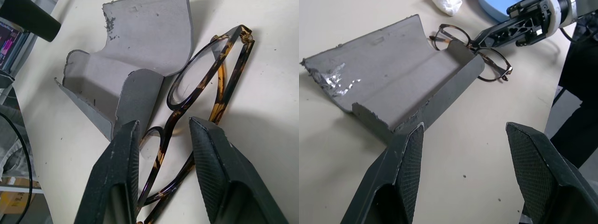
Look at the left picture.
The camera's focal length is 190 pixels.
far object the surface at (283,13) vs the surface at (281,175):
the surface at (283,13)
camera-to-surface at (187,142) distance:
11.5 cm
depth to the surface at (127,203):
6.2 cm
